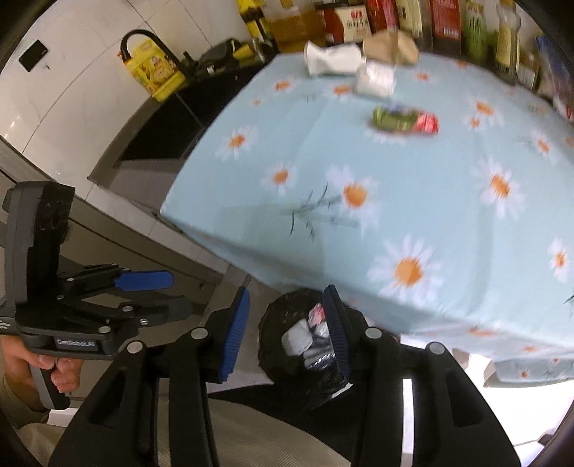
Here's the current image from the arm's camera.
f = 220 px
[request] Which is closer: the spot at (335, 274), the spot at (165, 123)? Use a full sentence.
[reply] The spot at (335, 274) and the spot at (165, 123) differ in depth, and the closer of them is the spot at (335, 274).
[request] What's the camera depth reading for the spot at (309, 83)? Tell me briefly.
[reply] The camera is separated from the spot at (309, 83) by 27.0cm.
[request] Which is farther away in this picture, the spot at (337, 239) or the spot at (254, 185)? Use a full sentence.
[reply] Of the spot at (337, 239) and the spot at (254, 185), the more distant from the viewpoint is the spot at (254, 185).
